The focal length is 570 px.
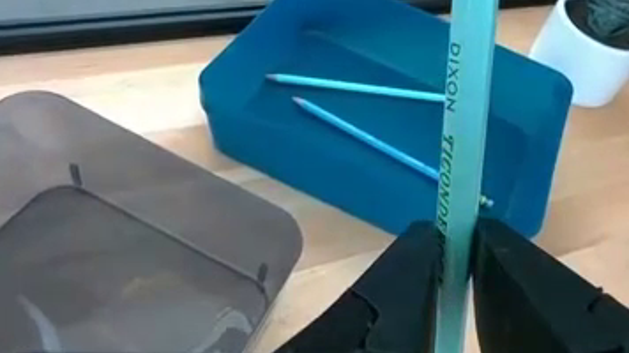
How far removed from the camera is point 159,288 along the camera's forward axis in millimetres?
382

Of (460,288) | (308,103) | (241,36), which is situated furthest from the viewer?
(308,103)

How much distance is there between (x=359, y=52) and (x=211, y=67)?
0.176 metres

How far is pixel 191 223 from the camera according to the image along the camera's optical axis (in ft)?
1.262

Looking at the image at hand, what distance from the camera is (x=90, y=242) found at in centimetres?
39.4

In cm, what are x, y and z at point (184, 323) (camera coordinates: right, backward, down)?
(-7.8, -37.0, 9.1)

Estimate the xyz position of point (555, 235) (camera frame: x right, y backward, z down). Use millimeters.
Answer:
(197, -448, 49)

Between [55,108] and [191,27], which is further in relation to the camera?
[191,27]

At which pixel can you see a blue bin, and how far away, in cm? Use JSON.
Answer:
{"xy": [382, 126], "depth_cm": 48.5}

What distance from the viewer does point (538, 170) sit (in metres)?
0.430

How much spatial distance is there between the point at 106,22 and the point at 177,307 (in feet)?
0.853

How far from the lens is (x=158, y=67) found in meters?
0.494

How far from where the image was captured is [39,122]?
36.6 cm

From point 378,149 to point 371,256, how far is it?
0.314 feet

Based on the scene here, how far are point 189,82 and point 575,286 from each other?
0.450m

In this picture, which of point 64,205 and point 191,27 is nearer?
point 64,205

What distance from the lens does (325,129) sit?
0.473 metres

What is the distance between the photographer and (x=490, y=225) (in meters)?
0.098
